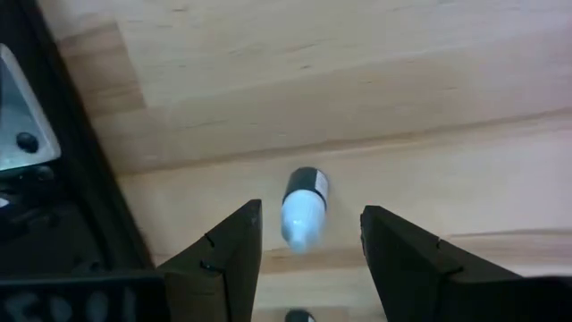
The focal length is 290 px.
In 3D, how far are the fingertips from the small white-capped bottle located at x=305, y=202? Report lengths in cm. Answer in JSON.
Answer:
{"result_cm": 0.6}
